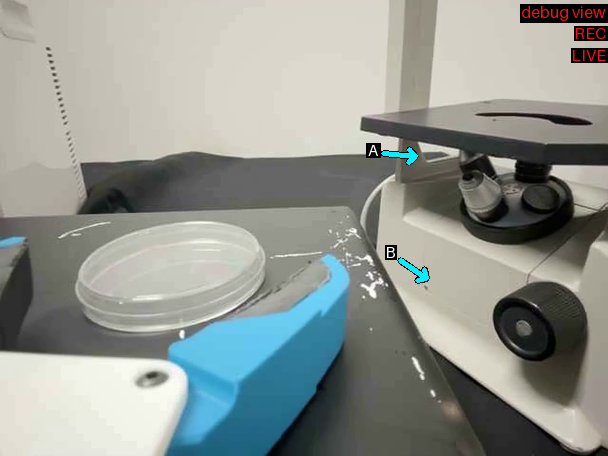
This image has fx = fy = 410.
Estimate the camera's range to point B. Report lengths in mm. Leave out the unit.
371

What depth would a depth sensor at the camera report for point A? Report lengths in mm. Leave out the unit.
371

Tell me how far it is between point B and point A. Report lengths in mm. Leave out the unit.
110

